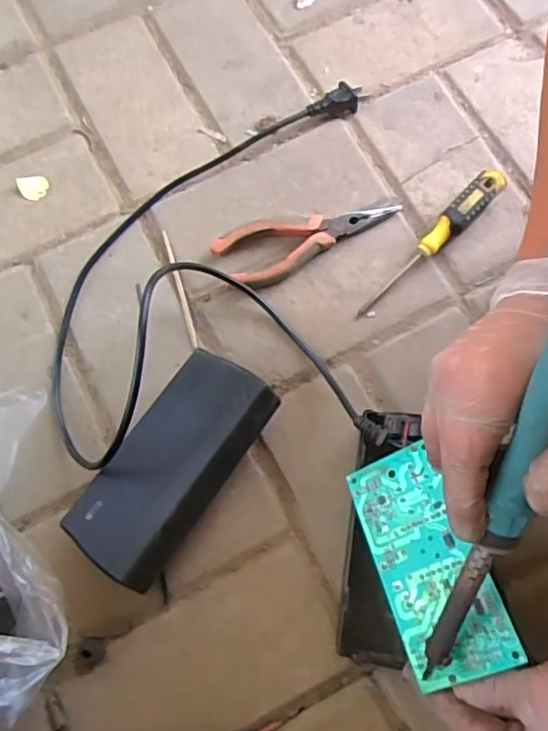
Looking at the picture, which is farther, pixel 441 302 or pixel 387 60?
pixel 387 60

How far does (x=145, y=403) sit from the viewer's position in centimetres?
45.5

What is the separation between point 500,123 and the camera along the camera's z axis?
0.522m

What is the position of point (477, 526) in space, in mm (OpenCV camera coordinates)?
(94, 74, 268)

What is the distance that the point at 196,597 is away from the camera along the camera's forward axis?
415mm

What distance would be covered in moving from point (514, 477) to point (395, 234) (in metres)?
0.283

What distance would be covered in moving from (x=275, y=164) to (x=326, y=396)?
0.212 metres

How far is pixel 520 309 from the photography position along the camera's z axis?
283 mm

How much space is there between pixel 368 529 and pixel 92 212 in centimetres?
34.5

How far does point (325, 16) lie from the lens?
0.559 metres

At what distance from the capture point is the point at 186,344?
467 mm

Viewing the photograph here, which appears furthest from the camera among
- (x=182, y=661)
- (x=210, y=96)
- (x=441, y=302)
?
(x=210, y=96)

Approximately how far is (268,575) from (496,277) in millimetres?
299

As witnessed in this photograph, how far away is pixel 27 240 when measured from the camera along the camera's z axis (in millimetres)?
494

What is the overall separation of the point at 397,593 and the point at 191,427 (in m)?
0.173

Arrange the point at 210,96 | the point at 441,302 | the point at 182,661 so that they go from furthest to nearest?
1. the point at 210,96
2. the point at 441,302
3. the point at 182,661

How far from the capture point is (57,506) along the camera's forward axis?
1.435 ft

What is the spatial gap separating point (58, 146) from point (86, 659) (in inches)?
16.55

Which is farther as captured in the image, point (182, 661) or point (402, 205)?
point (402, 205)

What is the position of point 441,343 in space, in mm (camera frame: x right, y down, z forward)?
(135, -18, 469)

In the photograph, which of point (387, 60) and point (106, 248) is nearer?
point (106, 248)

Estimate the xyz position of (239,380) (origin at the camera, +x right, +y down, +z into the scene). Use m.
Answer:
(-0.024, 0.010, 0.411)

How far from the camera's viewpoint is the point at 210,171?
50.8cm
